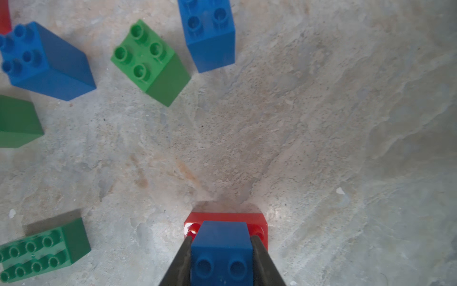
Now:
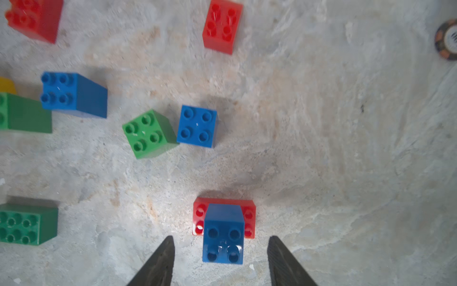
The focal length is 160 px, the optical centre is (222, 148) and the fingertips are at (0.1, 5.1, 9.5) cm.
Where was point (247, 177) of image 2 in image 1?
[290, 79]
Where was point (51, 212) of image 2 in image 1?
[73, 222]
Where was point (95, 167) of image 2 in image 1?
[104, 151]
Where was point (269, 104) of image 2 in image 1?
out of view
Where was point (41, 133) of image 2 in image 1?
[32, 137]
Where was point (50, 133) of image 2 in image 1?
[43, 135]
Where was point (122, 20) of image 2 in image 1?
out of view
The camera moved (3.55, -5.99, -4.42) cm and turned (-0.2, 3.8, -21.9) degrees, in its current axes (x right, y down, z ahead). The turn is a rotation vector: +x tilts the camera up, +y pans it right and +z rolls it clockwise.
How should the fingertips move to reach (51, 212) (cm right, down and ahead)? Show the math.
Match in image 1: (73, 222)
Lens distortion: small
Corrected for the turn = (73, 222) rotated by (0.2, -3.8, 21.9) degrees = (34, 159)
Disparity in y = 159 − 212 = -53 px
Pixels from centre = 159 − 148 = 11 px
Depth = (focal length × move down − pixels from centre × move ahead) / disparity = (160 × (-5.99) − 11 × (-4.42)) / (-53) = (-958.4 − (-48.62)) / (-53) = -909.78 / (-53) = 17.2 cm
Right of the camera ≈ -18.5 cm
Down from the camera ≈ 6.4 cm
Offset = (right, down, depth) − fingertips = (-18.5, 6.4, 17.2) − (0.1, 5.1, 9.5) = (-18.6, 1.3, 7.7) cm
Would the fingertips close on that exact spot? no
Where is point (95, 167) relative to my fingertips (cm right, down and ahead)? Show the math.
Match in image 1: (104, 151)
Lens distortion: small
Corrected for the turn = (104, 151) rotated by (0.2, -3.8, 21.9) degrees = (95, 102)
Disparity in y = 102 − 167 = -65 px
Pixels from centre = 102 − 148 = -46 px
Depth = (focal length × move down − pixels from centre × move ahead) / disparity = (160 × (-5.99) − (-46) × (-4.42)) / (-65) = (-958.4 − 203.32) / (-65) = -1161.72 / (-65) = 17.9 cm
Right of the camera ≈ -14.2 cm
Down from the camera ≈ 1.9 cm
Offset = (right, down, depth) − fingertips = (-14.2, 1.9, 17.9) − (0.1, 5.1, 9.5) = (-14.3, -3.2, 8.4) cm
Would the fingertips close on that exact spot? no
